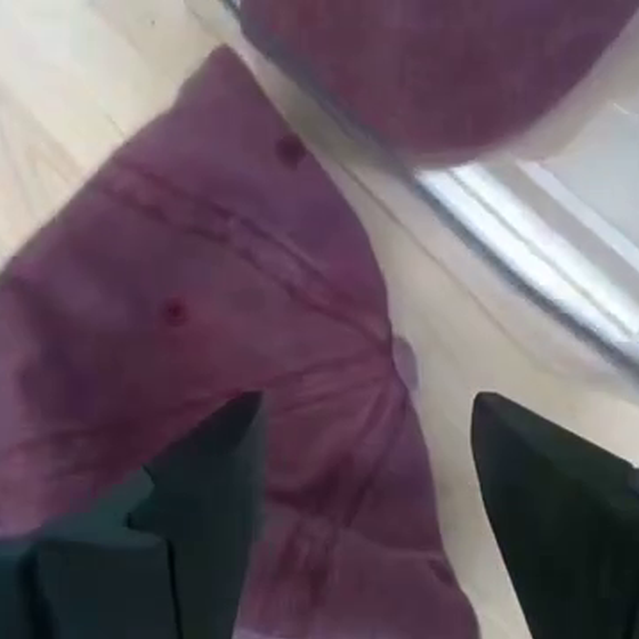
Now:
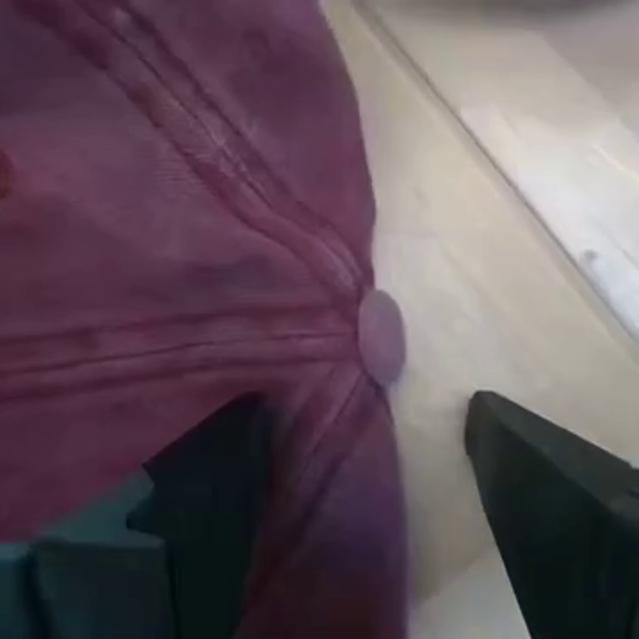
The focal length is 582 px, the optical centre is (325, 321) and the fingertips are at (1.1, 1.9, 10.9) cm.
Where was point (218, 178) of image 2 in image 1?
[294, 288]
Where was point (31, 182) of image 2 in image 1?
[197, 312]
